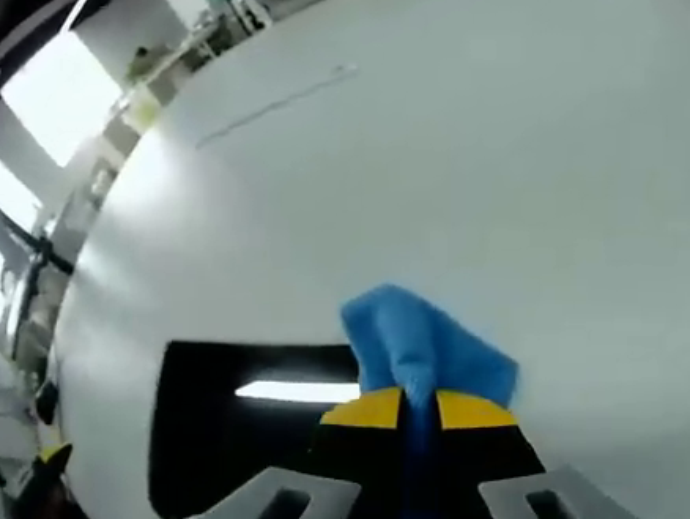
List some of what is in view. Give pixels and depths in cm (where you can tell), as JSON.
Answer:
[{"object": "blue cleaning cloth", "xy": [424, 354], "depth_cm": 11.1}, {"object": "mirror", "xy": [243, 442]}]

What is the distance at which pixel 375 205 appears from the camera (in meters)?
0.229

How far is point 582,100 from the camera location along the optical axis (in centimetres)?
18.8

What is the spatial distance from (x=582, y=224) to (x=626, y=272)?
38 mm

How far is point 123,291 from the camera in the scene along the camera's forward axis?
1.222ft

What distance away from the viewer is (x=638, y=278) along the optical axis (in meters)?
0.120

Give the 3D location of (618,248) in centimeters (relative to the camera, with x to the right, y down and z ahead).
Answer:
(14.4, -0.4, 13.3)

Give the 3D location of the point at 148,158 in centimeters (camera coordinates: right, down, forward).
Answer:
(-44.9, -21.3, 62.8)

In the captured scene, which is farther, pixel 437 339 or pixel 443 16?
pixel 443 16

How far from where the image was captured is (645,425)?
89mm

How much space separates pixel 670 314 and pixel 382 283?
0.540 ft

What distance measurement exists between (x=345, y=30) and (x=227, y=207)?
384mm

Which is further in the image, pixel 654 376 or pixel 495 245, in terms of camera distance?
pixel 495 245

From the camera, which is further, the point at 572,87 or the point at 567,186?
the point at 572,87

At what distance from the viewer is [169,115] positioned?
764 mm

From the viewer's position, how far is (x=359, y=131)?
0.284 metres

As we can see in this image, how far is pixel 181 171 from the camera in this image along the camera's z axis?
455mm

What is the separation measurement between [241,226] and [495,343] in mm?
235
